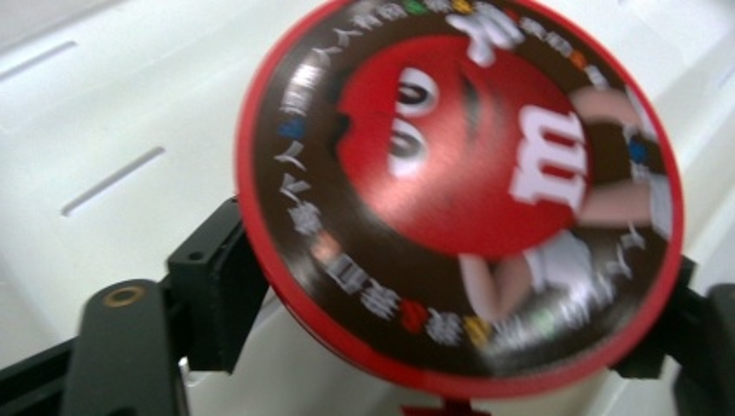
Q: Distance of the spot at 260,349 from the lens?
A: 11.1 centimeters
Q: What's the depth of the spot at 40,238 in this frame?
A: 11.2 centimeters
Q: depth of the spot at 108,144
A: 12.4 centimeters
Q: How far away does the spot at 2,260 sit from the point where this was shot?
A: 10.8 centimeters
Q: The spot at 689,134 — depth?
A: 15.6 centimeters
Q: Report the depth value at the spot at 25,89.
A: 12.7 centimeters
